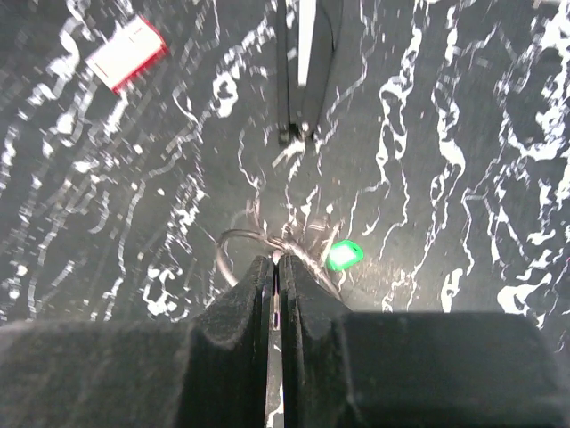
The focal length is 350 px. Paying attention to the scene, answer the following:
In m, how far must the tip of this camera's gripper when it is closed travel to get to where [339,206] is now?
0.174

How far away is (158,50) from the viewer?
33.7cm

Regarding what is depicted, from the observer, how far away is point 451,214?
0.305m

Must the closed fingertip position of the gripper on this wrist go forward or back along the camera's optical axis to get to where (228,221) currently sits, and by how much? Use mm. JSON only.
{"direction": "forward", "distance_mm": 166}

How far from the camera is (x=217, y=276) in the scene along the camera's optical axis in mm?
308

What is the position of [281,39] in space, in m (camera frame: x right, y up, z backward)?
(-0.004, 0.166, -0.326)

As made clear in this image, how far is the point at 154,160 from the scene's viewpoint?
328mm

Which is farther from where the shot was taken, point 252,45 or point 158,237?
point 252,45

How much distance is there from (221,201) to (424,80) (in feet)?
0.722

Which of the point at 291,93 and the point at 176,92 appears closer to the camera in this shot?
the point at 291,93

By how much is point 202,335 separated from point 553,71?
408 mm

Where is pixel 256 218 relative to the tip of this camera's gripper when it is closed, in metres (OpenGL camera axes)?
(-0.018, 0.015, -0.165)

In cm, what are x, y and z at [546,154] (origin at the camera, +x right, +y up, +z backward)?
(23.2, 5.6, -30.9)

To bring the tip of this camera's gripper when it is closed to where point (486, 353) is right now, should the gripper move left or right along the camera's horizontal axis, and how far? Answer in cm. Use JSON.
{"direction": "right", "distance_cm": 2.6}

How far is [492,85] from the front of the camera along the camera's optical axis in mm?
321

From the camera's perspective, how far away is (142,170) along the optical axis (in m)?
0.327

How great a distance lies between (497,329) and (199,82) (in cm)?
35.1

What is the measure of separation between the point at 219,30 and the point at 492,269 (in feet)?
1.107

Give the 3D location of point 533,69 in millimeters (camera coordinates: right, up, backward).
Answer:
(230, 137, -322)

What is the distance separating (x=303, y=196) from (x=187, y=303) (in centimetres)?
13.9

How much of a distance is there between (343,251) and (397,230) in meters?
0.052

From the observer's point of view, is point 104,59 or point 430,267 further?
point 104,59

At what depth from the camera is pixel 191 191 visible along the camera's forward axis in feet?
1.055

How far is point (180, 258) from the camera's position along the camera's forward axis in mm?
313

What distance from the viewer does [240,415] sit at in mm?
66
